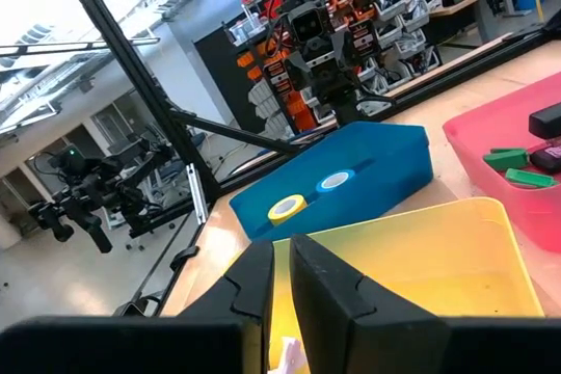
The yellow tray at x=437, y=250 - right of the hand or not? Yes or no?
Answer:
yes
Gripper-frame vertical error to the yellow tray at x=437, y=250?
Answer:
down 0.09 m
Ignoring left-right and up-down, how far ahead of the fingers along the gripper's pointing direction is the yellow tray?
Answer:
0.15 m
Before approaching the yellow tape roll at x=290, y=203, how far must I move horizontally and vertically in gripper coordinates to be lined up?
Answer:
right 0.06 m, down 0.15 m
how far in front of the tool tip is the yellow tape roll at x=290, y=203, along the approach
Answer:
0.39 m
